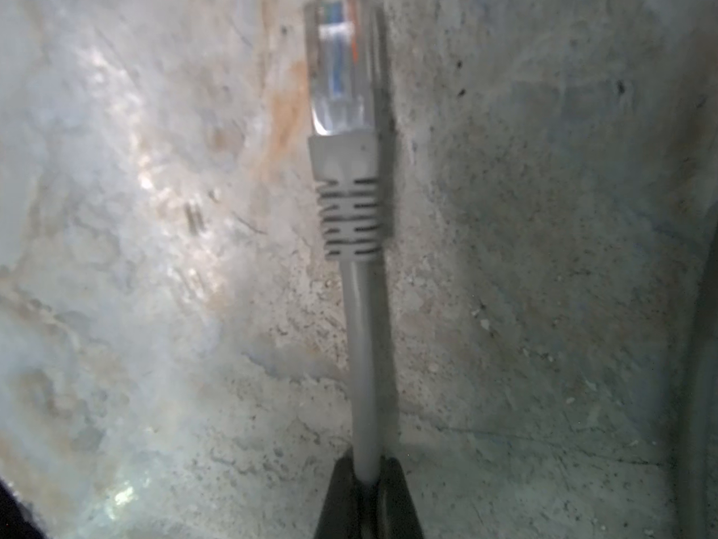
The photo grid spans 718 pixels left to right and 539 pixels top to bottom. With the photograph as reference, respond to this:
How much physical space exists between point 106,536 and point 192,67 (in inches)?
4.18

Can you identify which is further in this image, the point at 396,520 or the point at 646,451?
the point at 646,451

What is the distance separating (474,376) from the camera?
94 mm

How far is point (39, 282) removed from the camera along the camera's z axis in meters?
0.080

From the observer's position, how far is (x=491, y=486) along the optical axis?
0.103 m

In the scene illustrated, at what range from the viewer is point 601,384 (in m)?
0.097

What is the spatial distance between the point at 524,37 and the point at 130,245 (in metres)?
0.088

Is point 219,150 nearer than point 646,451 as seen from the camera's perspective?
Yes

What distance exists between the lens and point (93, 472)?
0.093 meters

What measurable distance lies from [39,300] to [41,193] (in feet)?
0.069

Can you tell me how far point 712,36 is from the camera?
0.249 feet

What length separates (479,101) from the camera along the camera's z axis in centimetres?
7.6

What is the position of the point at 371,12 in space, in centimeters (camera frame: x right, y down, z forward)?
(0.2, -4.4, 7.0)

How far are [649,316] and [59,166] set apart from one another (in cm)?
13.3

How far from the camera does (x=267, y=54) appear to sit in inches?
2.81

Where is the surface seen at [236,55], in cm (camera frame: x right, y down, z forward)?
(-2.3, -3.7, 7.1)

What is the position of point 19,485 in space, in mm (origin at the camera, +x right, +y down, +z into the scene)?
(-80, 47, 93)

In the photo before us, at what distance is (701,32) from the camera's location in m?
0.076

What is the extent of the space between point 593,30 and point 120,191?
0.098 m
